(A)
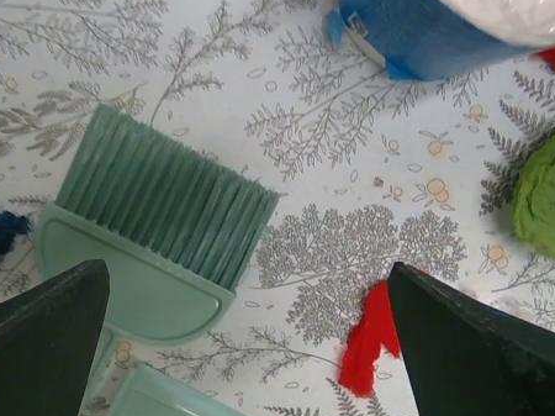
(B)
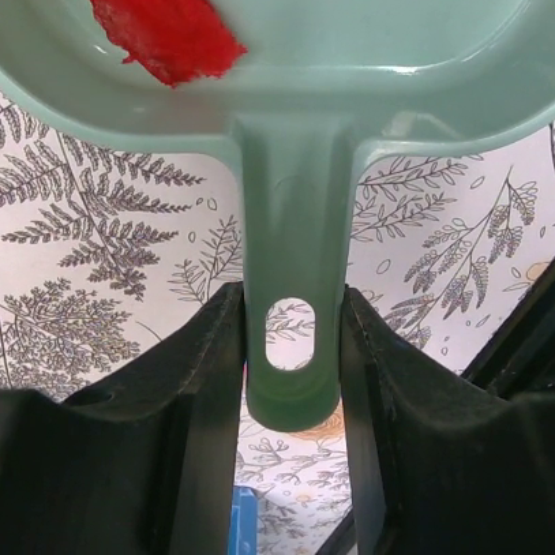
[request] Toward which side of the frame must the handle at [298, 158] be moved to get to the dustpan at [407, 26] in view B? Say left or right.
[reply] Right
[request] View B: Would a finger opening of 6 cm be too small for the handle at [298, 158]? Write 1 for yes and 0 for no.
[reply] 0
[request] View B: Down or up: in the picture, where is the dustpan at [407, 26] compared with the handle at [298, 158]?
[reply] Up
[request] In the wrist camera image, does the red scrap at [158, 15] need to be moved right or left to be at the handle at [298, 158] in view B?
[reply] Right
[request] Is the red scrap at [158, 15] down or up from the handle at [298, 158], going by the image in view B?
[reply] Up
